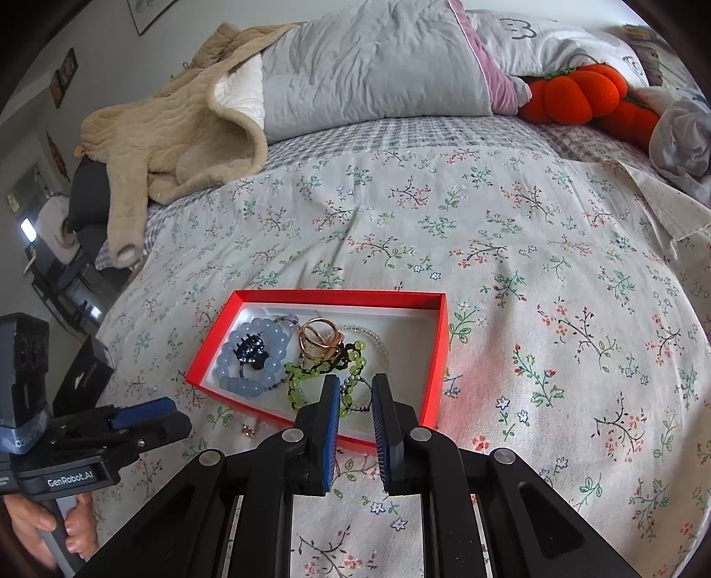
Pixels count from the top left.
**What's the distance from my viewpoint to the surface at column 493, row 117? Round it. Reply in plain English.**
The camera is separated from the surface at column 493, row 117 by 19 inches.

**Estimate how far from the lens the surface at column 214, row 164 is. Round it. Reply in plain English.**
The camera's distance to the surface at column 214, row 164 comes out to 24 inches.

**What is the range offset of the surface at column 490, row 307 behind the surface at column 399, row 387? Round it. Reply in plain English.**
Compared with the surface at column 399, row 387, the surface at column 490, row 307 is farther from the lens by 2 inches.

